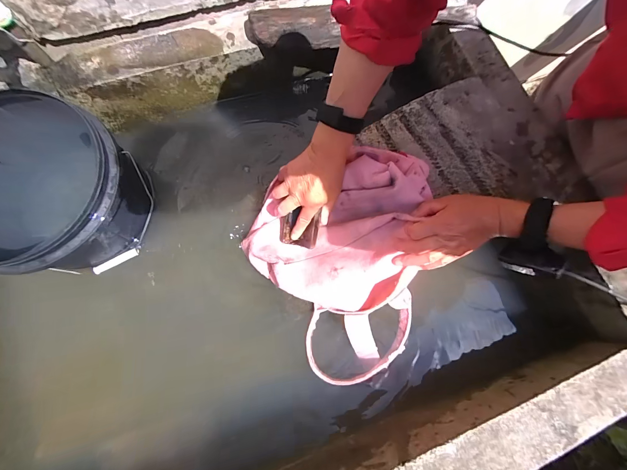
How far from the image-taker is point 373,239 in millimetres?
460

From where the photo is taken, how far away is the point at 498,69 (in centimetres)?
49.1

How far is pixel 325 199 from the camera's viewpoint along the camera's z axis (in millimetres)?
430

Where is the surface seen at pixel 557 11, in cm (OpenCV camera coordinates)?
(68.5, -62.9, 79.1)

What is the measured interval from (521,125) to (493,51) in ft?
0.490

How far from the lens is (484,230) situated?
0.386m

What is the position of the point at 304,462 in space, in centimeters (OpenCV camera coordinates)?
(-1.4, 33.8, 41.7)

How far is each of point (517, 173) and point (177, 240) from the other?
22.98 inches

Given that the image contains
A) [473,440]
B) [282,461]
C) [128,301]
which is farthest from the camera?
[128,301]

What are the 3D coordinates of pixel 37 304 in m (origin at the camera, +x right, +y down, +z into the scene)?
(-0.456, 0.115, 0.465)

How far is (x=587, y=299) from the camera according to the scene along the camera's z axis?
1.421 feet

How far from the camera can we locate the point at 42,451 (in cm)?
48.2

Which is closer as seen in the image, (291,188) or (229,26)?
(291,188)

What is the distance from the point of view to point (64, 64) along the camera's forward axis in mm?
459

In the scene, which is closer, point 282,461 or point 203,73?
point 282,461

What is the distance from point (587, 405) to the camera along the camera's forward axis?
1.176 feet

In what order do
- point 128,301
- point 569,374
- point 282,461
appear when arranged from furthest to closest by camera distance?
point 128,301, point 282,461, point 569,374

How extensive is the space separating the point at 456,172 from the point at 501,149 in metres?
0.075

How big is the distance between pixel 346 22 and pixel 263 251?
0.325 meters

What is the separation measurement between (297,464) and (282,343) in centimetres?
17.2

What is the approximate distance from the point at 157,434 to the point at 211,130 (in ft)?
1.872

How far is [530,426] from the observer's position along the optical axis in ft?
1.133

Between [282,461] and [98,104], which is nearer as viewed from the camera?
[282,461]
